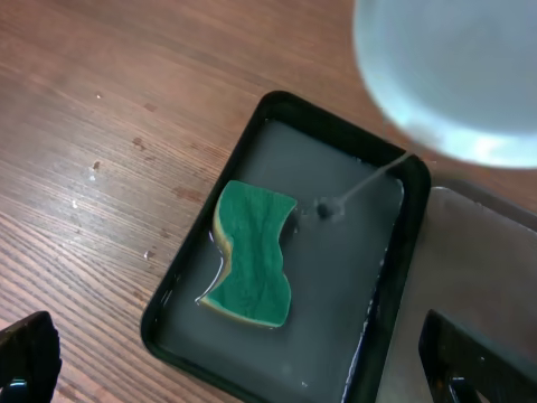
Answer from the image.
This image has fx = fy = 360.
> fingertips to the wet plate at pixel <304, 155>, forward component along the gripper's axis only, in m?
Around 0.296 m to go.
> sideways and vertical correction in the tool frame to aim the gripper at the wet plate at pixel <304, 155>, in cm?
It's 6.9 cm to the right and 5.2 cm down in the gripper's frame.
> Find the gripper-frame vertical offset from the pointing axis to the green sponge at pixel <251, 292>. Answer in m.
Go 0.123 m down.
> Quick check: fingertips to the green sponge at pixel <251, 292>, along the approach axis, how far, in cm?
Estimated 16.1 cm.
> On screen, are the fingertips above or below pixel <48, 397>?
In the frame, the fingertips are above pixel <48, 397>.
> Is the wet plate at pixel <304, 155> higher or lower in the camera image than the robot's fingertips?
The wet plate at pixel <304, 155> is higher in the camera image.
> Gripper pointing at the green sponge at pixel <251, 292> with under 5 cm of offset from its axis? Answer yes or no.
No.
